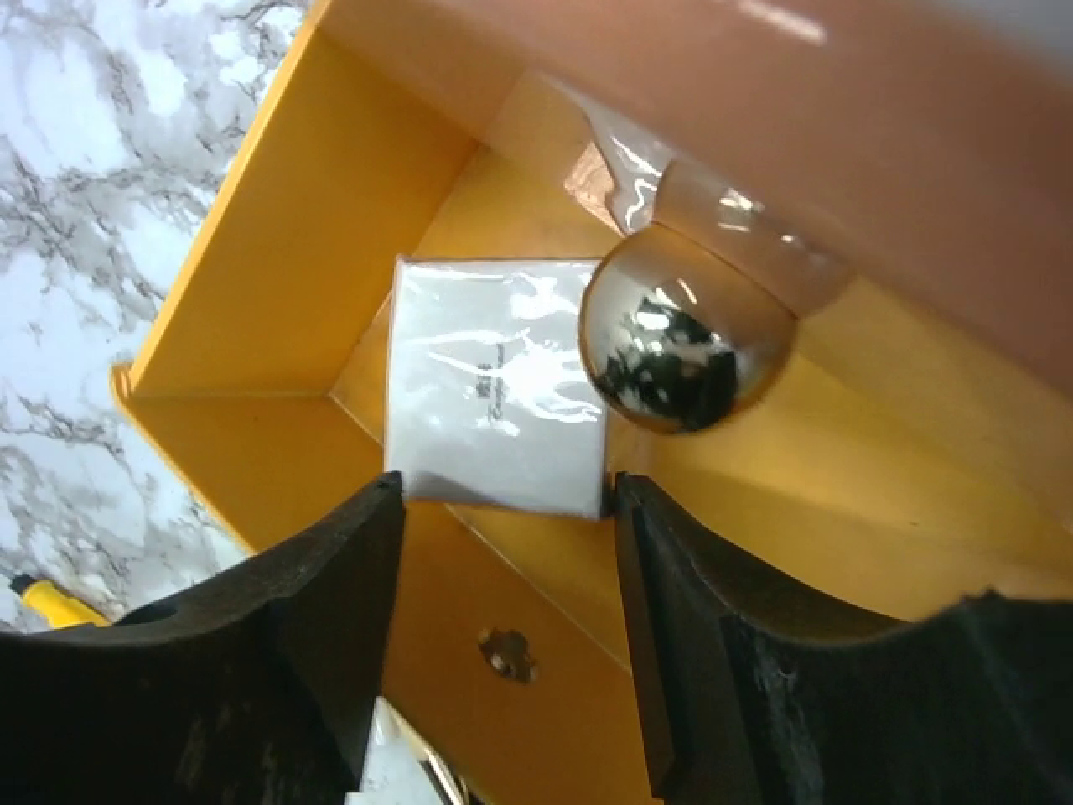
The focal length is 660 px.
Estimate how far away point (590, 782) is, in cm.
15.2
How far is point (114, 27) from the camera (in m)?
0.39
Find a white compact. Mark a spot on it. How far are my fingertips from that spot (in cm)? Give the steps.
Where the fingertips would meet: at (515, 493), depth ≈ 14.9 cm
White compact: at (497, 415), depth ≈ 14.4 cm
Ahead = object depth - fingertip depth = 14.4 - 14.9 = -0.5 cm
Right of the fingertips ≈ -0.4 cm
Down from the fingertips ≈ -1.8 cm
Straight-line distance = √(ahead² + right² + down²) = √((-0.5)² + (-0.4)² + (-1.8)²) = 1.9 cm
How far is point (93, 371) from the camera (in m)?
0.41
